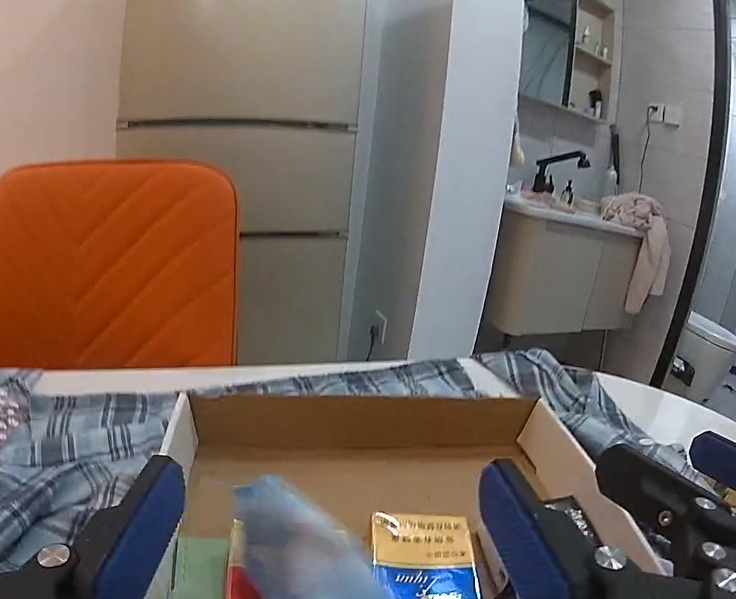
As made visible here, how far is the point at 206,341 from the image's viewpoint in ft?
1.315

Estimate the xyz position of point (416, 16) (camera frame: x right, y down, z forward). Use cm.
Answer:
(16.0, -84.5, 118.4)

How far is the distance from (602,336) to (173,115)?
6.521 feet

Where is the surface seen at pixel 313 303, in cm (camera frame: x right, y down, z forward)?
(-12.7, 0.9, 107.4)

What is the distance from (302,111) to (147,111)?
0.322 metres

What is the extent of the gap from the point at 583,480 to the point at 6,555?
0.327 metres

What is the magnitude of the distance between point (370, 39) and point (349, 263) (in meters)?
0.804

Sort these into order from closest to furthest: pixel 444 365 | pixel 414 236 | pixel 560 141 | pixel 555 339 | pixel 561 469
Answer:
pixel 561 469 < pixel 444 365 < pixel 414 236 < pixel 560 141 < pixel 555 339

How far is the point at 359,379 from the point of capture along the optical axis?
400 millimetres

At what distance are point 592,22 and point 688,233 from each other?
39.57 inches

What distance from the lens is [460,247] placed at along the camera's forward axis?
125.9cm

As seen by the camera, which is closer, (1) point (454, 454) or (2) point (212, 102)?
(1) point (454, 454)

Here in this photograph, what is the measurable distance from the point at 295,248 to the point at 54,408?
76.5 centimetres

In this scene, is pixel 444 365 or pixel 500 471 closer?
pixel 500 471

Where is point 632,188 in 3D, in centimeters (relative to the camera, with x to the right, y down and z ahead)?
(121.6, -52.8, 181.8)

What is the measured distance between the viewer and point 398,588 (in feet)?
0.567

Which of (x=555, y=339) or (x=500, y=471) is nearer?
(x=500, y=471)

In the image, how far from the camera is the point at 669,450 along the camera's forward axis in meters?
0.295

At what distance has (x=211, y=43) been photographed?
0.792 meters

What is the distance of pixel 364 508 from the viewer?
23.9 centimetres

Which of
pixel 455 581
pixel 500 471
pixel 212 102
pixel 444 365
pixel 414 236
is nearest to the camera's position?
pixel 500 471

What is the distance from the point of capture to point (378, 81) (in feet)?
4.735

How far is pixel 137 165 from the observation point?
40.8cm
